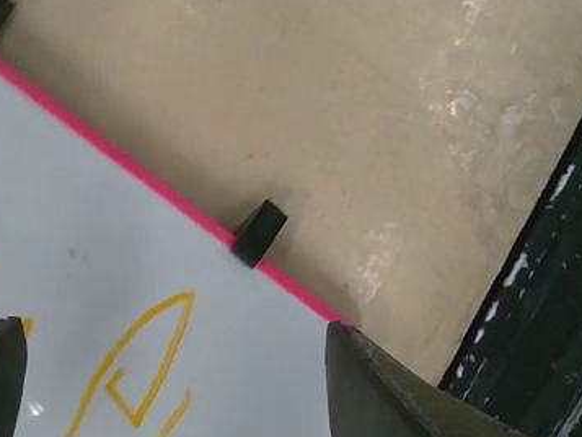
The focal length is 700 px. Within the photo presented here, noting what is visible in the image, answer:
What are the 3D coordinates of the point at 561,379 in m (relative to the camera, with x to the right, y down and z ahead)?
(0.131, 0.079, 0.359)

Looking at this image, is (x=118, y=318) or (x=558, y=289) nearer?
(x=118, y=318)

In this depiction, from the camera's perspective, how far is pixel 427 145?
32.9 cm

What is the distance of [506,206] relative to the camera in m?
0.340

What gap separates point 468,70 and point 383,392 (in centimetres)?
24.2

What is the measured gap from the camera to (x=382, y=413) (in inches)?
4.01

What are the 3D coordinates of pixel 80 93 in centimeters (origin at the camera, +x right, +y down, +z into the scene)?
(-9.5, -5.6, 30.7)

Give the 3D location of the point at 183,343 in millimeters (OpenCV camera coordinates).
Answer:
(-45, 52, 287)

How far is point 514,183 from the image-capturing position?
1.108 ft

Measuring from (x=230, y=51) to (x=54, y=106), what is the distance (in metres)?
0.081

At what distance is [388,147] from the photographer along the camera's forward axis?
1.075 ft

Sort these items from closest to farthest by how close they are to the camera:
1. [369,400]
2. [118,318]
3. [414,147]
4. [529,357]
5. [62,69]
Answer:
[369,400] → [118,318] → [62,69] → [414,147] → [529,357]

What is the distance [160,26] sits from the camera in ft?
0.994

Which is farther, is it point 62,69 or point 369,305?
point 369,305

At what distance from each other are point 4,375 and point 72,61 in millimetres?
205

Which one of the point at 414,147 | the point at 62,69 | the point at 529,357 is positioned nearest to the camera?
the point at 62,69

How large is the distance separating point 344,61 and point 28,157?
143 mm

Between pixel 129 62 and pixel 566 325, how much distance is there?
0.788 ft

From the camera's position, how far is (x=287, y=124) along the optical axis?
320 millimetres

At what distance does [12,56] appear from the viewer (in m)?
0.300

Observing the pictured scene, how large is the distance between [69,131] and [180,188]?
60 mm

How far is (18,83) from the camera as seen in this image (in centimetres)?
27.7

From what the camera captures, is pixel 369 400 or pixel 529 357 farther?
pixel 529 357
